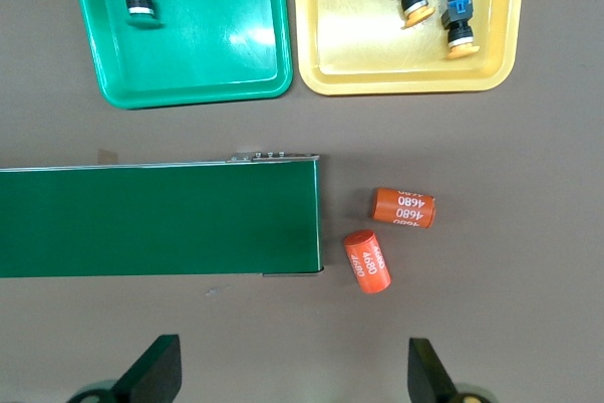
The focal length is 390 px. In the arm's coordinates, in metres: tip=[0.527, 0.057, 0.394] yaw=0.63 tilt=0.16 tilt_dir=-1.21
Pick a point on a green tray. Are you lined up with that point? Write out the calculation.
Green tray: pixel (219, 48)
Going straight down, the gripper lands at: (324, 173)
Offset right in the image ≈ -0.135 m
Offset up in the image ≈ 0.166 m
Image right, in the arm's axes = (cos(yaw), sin(yaw)) = (cos(0.63), sin(0.63)) = (0.808, 0.589)
Image up, in the arm's axes = (-sin(yaw), cos(yaw)) = (-0.589, 0.808)
Move = offset right · image right + offset up · image up = -0.135 · (0.808, 0.589) + 0.166 · (-0.589, 0.808) = (-0.207, 0.055) m
Goal = tip + move = (0.527, 0.057) + (-0.207, 0.055) = (0.320, 0.112) m
Length of the move = √((-0.207)² + 0.055²) = 0.214 m
Lined up (within 0.02 m)? 0.214 ≥ 0.02, so no
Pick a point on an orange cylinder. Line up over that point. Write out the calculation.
Orange cylinder: pixel (368, 266)
Going straight down, the gripper lands at: (324, 173)
Offset right in the image ≈ 0.060 m
Offset up in the image ≈ -0.119 m
Image right, in the arm's axes = (cos(yaw), sin(yaw)) = (cos(0.63), sin(0.63)) = (0.808, 0.589)
Image up, in the arm's axes = (-sin(yaw), cos(yaw)) = (-0.589, 0.808)
Move = offset right · image right + offset up · image up = 0.060 · (0.808, 0.589) + (-0.119) · (-0.589, 0.808) = (0.119, -0.061) m
Goal = tip + move = (0.527, 0.057) + (0.119, -0.061) = (0.646, -0.004) m
Length of the move = √(0.119² + (-0.061)²) = 0.134 m
Lined up to begin with (within 0.02 m)? 0.134 ≥ 0.02, so no
